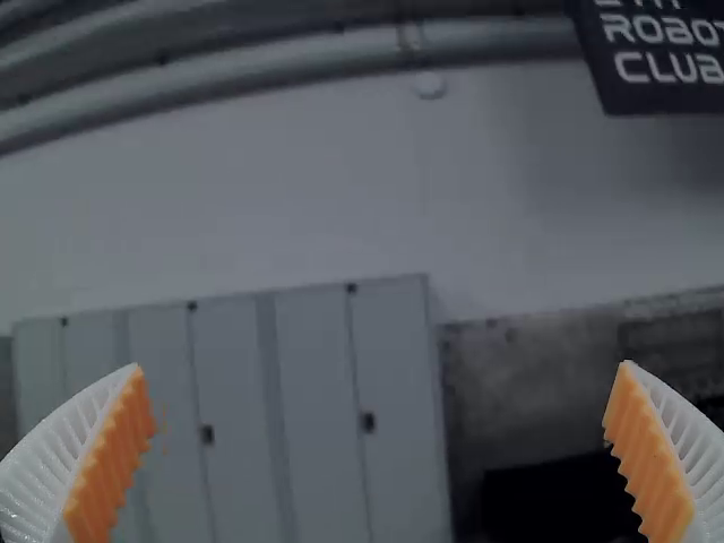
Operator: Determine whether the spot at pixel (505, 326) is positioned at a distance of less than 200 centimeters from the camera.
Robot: No
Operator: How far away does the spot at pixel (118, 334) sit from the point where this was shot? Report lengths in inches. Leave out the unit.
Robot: 54.0
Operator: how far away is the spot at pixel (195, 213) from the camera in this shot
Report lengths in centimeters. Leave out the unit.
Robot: 427.1
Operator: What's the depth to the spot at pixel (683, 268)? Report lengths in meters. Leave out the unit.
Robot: 4.214
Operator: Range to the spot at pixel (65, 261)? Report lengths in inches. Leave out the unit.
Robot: 166.2
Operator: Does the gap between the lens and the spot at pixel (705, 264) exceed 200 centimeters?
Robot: Yes
